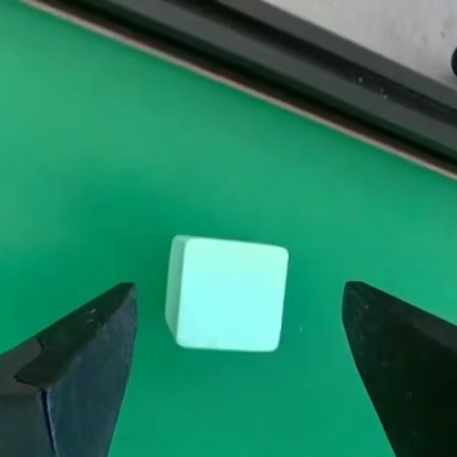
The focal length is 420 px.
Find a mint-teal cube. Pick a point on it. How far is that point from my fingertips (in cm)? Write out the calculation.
Where the fingertips would meet: at (240, 308), depth ≈ 11.0 cm
Mint-teal cube: at (227, 294), depth ≈ 11.4 cm
Forward = object depth - fingertip depth = 11.4 - 11.0 = 0.4 cm
Right of the fingertips ≈ -0.3 cm
Down from the fingertips ≈ -0.3 cm
Distance = √(forward² + right² + down²) = √(0.4² + (-0.3)² + (-0.3)²) = 0.6 cm
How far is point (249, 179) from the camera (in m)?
0.14
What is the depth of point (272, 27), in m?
0.13
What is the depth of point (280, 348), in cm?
14.7
